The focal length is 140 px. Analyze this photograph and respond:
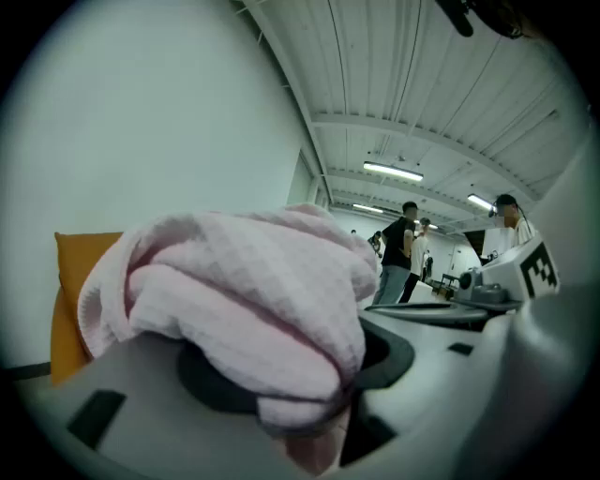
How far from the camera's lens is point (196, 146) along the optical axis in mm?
693

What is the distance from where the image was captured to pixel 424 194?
2906 millimetres

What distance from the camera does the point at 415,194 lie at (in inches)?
127.71

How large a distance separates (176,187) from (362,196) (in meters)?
4.730

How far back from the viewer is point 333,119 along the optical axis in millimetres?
1645

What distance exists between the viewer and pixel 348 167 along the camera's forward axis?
3.214m

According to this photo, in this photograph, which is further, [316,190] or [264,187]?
[316,190]

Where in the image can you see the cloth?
[252, 291]

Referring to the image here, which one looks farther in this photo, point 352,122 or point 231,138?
point 352,122

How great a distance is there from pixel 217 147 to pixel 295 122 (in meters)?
1.492

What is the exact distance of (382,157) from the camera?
2395 millimetres

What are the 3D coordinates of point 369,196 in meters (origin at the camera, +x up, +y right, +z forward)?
(1.451, 2.336, 4.258)

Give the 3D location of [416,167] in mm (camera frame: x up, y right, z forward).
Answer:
(1517, 2441, 2229)

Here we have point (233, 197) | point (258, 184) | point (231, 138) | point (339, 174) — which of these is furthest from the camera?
point (339, 174)

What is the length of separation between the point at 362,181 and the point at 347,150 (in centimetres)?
111.2

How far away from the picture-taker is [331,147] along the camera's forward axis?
2.587m

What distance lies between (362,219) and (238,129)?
14.154ft

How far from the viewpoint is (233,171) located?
1.063 metres
